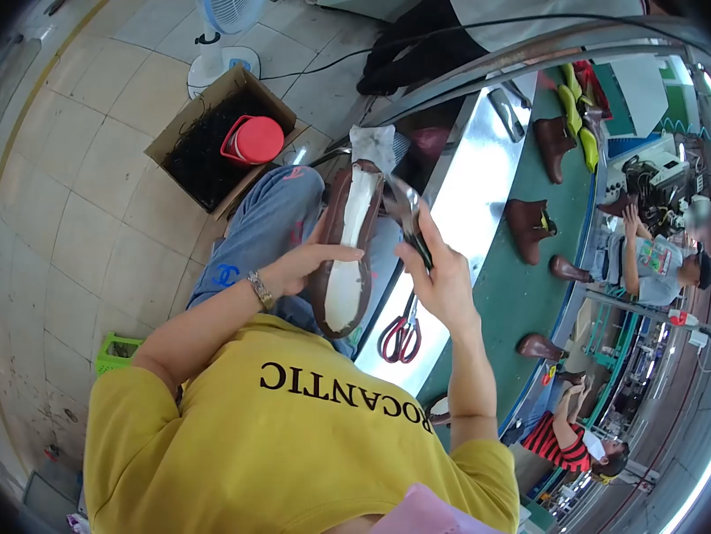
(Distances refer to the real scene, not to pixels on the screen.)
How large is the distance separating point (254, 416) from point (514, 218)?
807 millimetres

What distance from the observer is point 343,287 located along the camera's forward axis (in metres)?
0.384

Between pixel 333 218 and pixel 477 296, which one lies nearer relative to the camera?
pixel 333 218

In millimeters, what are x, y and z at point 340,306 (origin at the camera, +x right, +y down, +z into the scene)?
(-22, 57, 393)

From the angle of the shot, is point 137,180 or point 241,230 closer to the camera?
point 241,230

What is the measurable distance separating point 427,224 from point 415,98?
0.509 metres

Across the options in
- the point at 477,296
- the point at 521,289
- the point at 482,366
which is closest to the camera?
the point at 482,366

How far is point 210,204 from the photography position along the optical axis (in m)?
0.878

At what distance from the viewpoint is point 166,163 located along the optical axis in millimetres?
753

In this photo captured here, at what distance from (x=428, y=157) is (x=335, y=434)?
103.0 cm

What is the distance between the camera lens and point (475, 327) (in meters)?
0.300

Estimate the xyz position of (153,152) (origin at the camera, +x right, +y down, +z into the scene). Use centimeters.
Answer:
(-65.3, -37.2, 64.6)

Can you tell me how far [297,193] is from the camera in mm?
469

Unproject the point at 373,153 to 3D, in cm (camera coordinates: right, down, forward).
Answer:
(5.7, -35.0, 79.3)

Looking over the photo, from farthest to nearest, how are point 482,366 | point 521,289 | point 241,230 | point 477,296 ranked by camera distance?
point 521,289 > point 477,296 > point 241,230 > point 482,366

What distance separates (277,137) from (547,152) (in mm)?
921

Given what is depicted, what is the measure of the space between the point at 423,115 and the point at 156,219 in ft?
4.208

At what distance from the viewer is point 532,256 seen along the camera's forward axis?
778mm

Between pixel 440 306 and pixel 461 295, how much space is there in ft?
0.088

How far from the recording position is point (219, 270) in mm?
445

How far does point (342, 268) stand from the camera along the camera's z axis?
1.234 feet

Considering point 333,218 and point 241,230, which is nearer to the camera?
point 333,218

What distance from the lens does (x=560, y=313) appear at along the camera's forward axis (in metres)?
0.989
